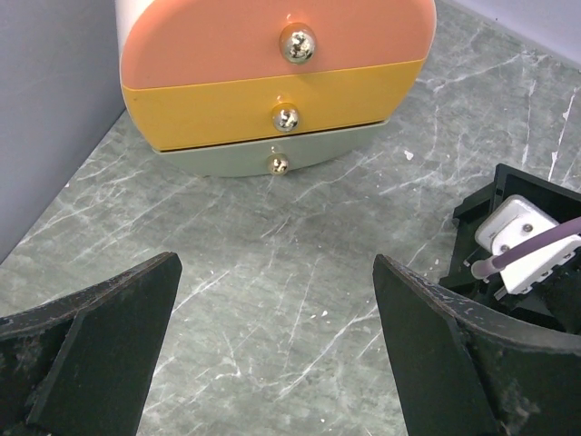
Depth-wise, of point [490, 370] and point [124, 422], the nearer is point [490, 370].
The distance between the lens and point [495, 137] is 46.8 centimeters.
The camera is separated from point [130, 223] by 37.9 centimeters.
